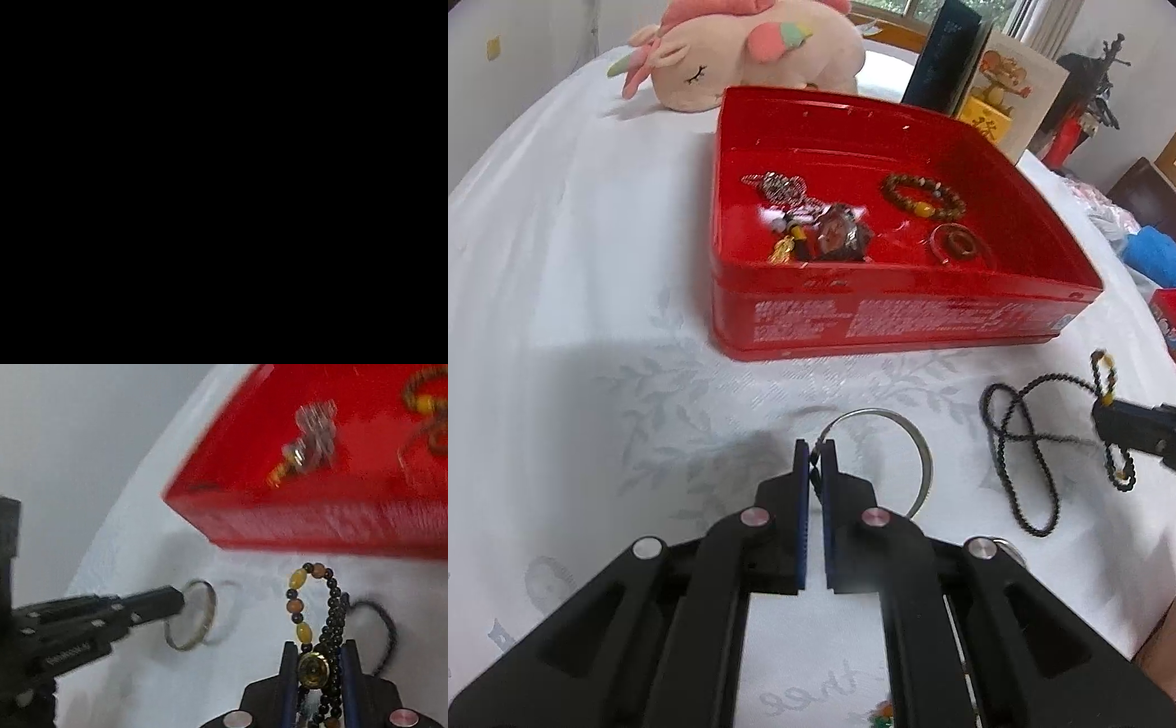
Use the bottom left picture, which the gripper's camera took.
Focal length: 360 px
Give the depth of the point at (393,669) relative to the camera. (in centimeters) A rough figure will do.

14

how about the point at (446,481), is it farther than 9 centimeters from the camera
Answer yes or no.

Yes

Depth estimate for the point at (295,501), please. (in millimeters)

177

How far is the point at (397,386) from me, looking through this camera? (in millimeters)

262

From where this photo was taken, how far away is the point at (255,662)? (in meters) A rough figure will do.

0.21

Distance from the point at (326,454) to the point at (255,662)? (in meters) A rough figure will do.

0.16

